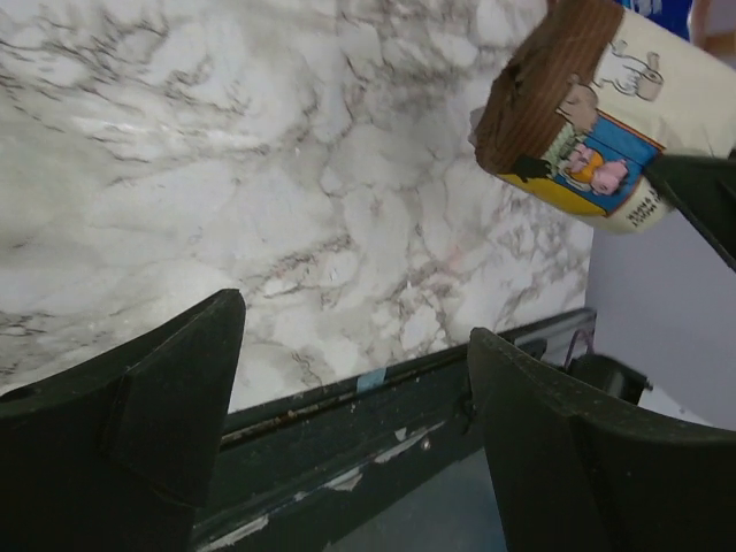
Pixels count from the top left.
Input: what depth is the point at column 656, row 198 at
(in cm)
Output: 26.5 centimeters
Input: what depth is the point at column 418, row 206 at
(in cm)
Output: 40.6 centimeters
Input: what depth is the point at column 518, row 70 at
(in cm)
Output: 26.7 centimeters
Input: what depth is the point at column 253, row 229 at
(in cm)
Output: 28.9 centimeters
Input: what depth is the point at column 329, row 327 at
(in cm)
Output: 35.0 centimeters
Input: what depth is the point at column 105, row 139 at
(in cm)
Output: 22.0 centimeters
